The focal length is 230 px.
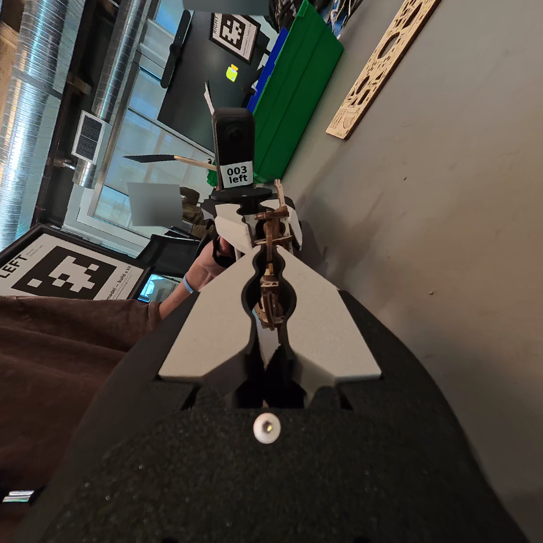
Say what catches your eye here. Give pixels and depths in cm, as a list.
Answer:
- grey table (440,235): 11.9 cm
- wooden model (269,296): 14.0 cm

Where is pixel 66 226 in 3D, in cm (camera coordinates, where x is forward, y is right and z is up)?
(427.7, -385.7, 83.6)

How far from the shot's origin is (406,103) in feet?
0.626

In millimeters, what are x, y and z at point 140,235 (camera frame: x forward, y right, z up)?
(4948, -2841, 789)

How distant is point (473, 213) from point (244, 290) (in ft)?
0.375

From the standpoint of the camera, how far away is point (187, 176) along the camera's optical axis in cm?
465.6

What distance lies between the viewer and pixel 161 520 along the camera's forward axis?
38 millimetres

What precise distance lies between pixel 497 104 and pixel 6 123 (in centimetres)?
394.3

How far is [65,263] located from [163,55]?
5.055 meters

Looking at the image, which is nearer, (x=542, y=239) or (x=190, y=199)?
(x=542, y=239)

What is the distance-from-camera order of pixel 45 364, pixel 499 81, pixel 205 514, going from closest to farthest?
pixel 205 514
pixel 499 81
pixel 45 364

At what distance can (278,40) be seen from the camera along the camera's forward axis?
2.291 ft

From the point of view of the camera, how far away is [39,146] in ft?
8.619

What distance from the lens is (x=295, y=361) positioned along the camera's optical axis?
6.9cm

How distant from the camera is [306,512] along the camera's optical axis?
39 millimetres

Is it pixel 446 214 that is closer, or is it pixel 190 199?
pixel 446 214

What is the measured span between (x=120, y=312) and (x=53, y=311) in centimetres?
8.3

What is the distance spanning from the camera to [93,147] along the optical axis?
3604 millimetres
